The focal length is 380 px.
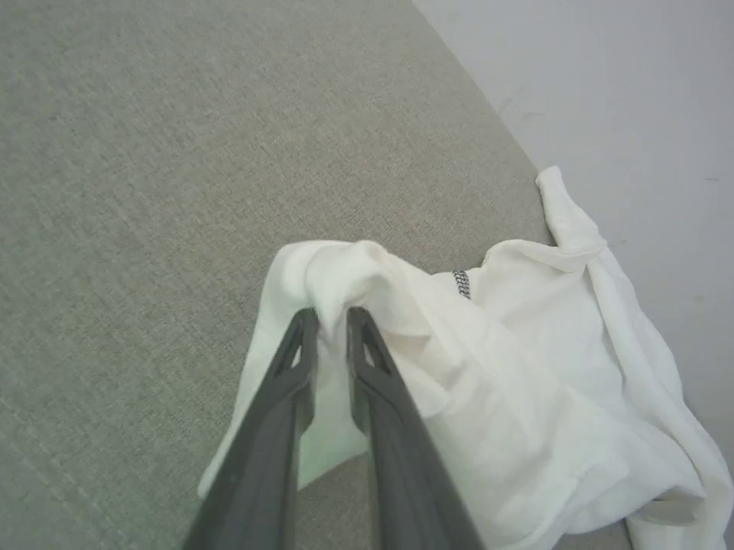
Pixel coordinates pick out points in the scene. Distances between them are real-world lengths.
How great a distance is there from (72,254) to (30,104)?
71mm

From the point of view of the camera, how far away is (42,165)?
13.6 centimetres

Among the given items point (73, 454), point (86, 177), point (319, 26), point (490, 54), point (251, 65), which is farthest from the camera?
point (490, 54)

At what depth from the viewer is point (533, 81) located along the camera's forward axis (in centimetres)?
50.7

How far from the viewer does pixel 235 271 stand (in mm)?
160

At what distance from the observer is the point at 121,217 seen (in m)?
0.144

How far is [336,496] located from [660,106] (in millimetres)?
557

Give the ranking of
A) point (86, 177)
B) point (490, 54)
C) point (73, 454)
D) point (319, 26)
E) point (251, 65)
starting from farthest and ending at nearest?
1. point (490, 54)
2. point (319, 26)
3. point (251, 65)
4. point (86, 177)
5. point (73, 454)

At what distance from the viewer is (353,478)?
0.155 m

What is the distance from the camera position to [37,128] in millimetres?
139

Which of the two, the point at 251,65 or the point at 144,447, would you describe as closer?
the point at 144,447

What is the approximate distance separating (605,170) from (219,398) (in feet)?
1.856

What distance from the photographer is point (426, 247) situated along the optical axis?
230 millimetres

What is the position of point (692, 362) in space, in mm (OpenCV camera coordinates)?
(493, 133, 579)

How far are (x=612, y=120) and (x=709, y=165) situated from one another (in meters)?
0.123

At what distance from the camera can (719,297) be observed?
1.701ft

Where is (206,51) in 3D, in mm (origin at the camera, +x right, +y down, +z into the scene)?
(-89, -125, 199)

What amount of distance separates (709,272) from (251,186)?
0.615 metres

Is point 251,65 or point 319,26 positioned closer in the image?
point 251,65

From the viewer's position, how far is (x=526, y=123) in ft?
1.759

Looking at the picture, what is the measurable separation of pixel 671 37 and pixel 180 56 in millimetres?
520

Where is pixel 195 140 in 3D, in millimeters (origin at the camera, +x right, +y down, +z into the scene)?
(-82, -64, 172)

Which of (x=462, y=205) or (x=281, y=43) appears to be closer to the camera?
(x=281, y=43)
